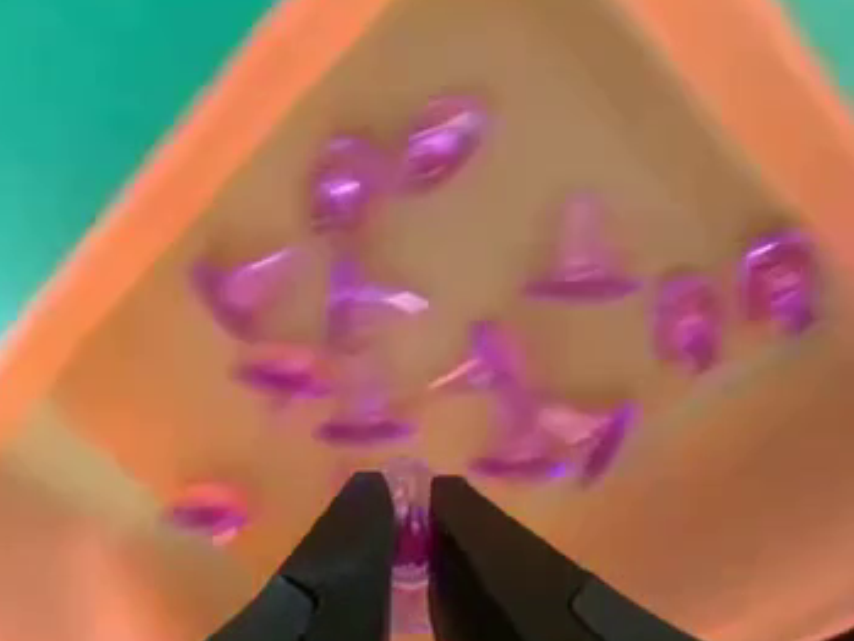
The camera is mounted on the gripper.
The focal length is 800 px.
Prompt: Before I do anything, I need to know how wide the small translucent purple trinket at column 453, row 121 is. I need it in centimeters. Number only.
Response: 1.3

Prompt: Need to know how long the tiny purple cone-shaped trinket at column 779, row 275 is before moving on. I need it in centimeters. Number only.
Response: 2.0

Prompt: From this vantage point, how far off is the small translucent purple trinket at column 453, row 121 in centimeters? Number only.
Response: 16.4

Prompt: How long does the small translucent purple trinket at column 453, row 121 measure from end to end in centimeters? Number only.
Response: 2.2

